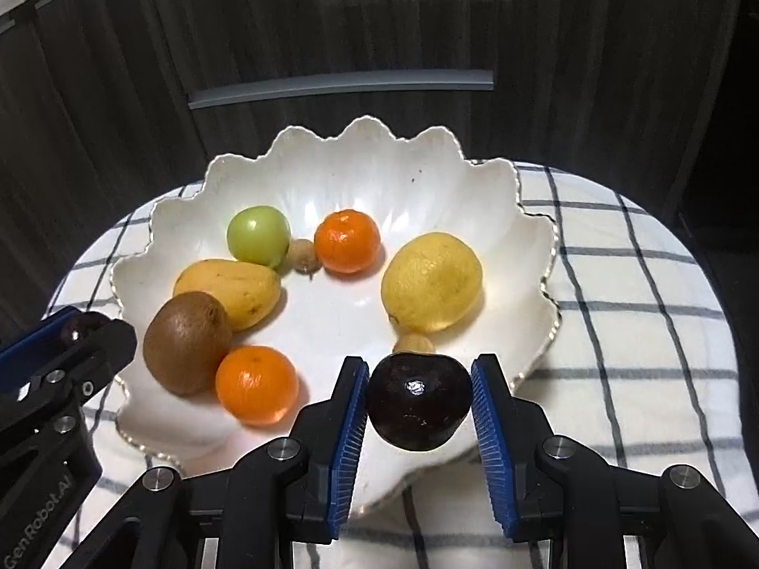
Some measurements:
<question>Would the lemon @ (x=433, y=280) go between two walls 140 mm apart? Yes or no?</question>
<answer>Yes.</answer>
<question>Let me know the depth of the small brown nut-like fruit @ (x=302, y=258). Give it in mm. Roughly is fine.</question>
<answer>296 mm.</answer>
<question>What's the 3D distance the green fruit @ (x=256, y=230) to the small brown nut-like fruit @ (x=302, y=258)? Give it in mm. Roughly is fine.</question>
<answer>38 mm.</answer>
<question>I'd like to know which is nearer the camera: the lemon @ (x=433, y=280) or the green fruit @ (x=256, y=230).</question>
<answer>The lemon.</answer>
